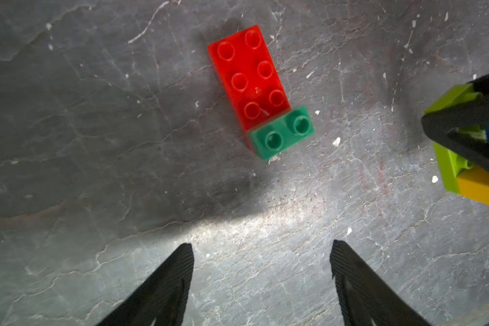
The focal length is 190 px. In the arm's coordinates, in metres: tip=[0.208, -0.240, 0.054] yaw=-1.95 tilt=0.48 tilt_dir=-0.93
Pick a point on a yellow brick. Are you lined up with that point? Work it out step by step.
Yellow brick: at (477, 189)
Going straight down, the gripper lands at: (246, 218)
Offset right in the image ~ 0.138 m
Offset up in the image ~ 0.023 m
Image right, in the arm's axes = (cos(yaw), sin(yaw)) = (cos(-1.95), sin(-1.95)) = (-0.370, -0.929)
Image up, in the arm's axes = (-sin(yaw), cos(yaw)) = (0.929, -0.370)
Move = offset right * image right + offset up * image up = 0.138 * (-0.370, -0.929) + 0.023 * (0.929, -0.370) = (-0.030, -0.137) m
New position = tip + move = (0.208, -0.240) + (-0.030, -0.137) = (0.178, -0.377) m
Distance to move = sqrt((-0.030)**2 + (-0.137)**2) = 0.140 m
Lined up (within 0.02 m)? 0.140 >= 0.02, so no
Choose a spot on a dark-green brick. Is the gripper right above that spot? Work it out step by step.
Dark-green brick: at (281, 132)
Going straight down, the gripper lands at: (246, 218)
Offset right in the image ~ 0.011 m
Offset up in the image ~ 0.057 m
Image right, in the arm's axes = (cos(yaw), sin(yaw)) = (cos(-1.95), sin(-1.95)) = (-0.370, -0.929)
Image up, in the arm's axes = (-sin(yaw), cos(yaw)) = (0.929, -0.370)
Move = offset right * image right + offset up * image up = 0.011 * (-0.370, -0.929) + 0.057 * (0.929, -0.370) = (0.049, -0.031) m
New position = tip + move = (0.208, -0.240) + (0.049, -0.031) = (0.257, -0.271) m
Distance to move = sqrt(0.049**2 + (-0.031)**2) = 0.058 m
Lined up (within 0.02 m)? 0.058 >= 0.02, so no
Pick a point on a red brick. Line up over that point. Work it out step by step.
Red brick: at (248, 74)
Going straight down, the gripper lands at: (246, 218)
Offset right in the image ~ -0.002 m
Offset up in the image ~ 0.089 m
Image right, in the arm's axes = (cos(yaw), sin(yaw)) = (cos(-1.95), sin(-1.95)) = (-0.370, -0.929)
Image up, in the arm's axes = (-sin(yaw), cos(yaw)) = (0.929, -0.370)
Move = offset right * image right + offset up * image up = -0.002 * (-0.370, -0.929) + 0.089 * (0.929, -0.370) = (0.083, -0.031) m
New position = tip + move = (0.208, -0.240) + (0.083, -0.031) = (0.291, -0.271) m
Distance to move = sqrt(0.083**2 + (-0.031)**2) = 0.089 m
Lined up before moving (within 0.02 m)? 0.089 >= 0.02, so no
